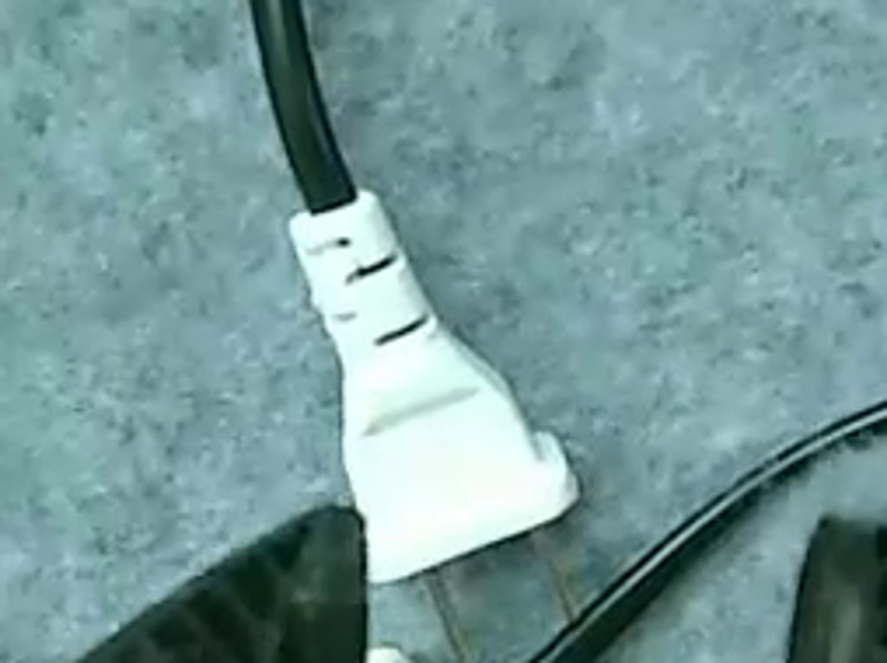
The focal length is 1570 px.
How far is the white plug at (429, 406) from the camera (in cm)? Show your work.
True size ≈ 4.0 cm
Endpoints: (356, 199), (479, 547)
Apparent size = sqrt((479 - 356)^2 + (547 - 199)^2) = 369 px
Distance = focal length * true size / apparent size = 1570 * 4.0 / 369 = 17.0 cm
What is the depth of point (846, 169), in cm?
17.1
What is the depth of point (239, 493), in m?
0.174
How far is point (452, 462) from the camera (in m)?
0.166
